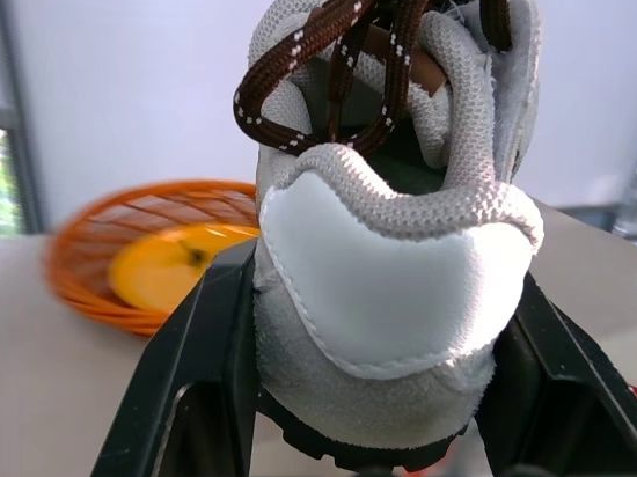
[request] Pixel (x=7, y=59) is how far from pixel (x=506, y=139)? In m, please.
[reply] That's roughly 0.689m.
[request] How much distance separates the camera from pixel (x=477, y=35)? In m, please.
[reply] About 0.081m from the camera.
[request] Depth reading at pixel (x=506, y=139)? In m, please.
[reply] Roughly 0.071m.
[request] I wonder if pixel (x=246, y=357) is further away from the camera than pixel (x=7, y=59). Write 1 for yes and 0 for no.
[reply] 0
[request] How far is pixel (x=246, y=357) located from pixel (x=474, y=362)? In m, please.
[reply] About 0.033m.
